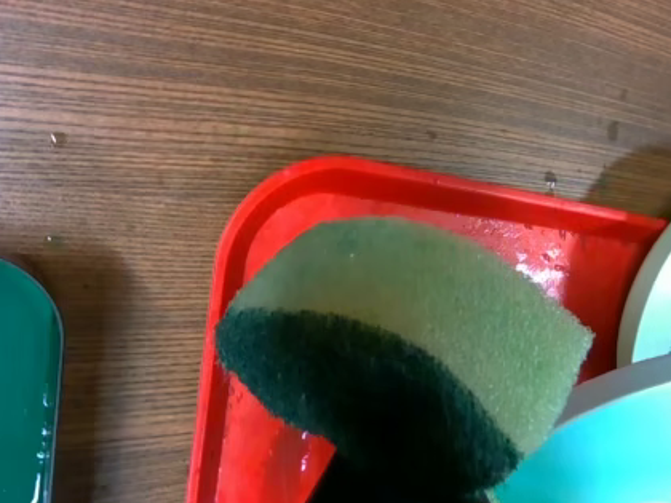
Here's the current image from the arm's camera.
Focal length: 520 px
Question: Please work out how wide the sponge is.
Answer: 4.5 cm wide.

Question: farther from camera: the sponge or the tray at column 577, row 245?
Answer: The tray, I'd say.

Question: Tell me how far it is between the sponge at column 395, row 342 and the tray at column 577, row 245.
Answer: The distance is about 24.1 cm.

